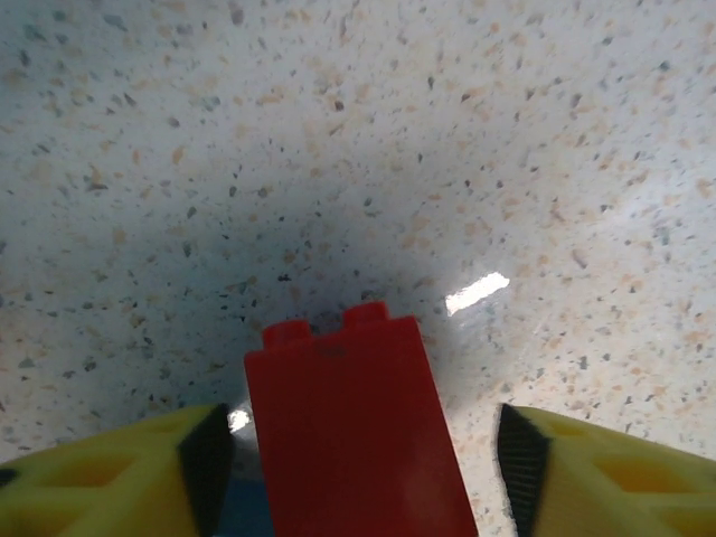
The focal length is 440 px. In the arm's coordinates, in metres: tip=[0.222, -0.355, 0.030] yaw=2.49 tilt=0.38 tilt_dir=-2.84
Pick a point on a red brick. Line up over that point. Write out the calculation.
Red brick: pixel (341, 415)
Spot straight below the gripper: (363, 427)
Error right in the image: about -0.008 m
Error up in the image: about 0.012 m
Image right, in the arm's axes = (cos(yaw), sin(yaw)) = (cos(2.49), sin(2.49)) = (-0.795, 0.606)
Image up, in the arm's axes = (-sin(yaw), cos(yaw)) = (-0.606, -0.795)
Move = error right * image right + error up * image up = -0.008 * (-0.795, 0.606) + 0.012 * (-0.606, -0.795) = (-0.001, -0.014) m
Target = tip + move = (0.222, -0.355) + (-0.001, -0.014) = (0.221, -0.369) m
Length of the move = sqrt((-0.001)^2 + (-0.014)^2) = 0.014 m
Lined up already (within 0.02 m)? 0.014 < 0.02, so yes
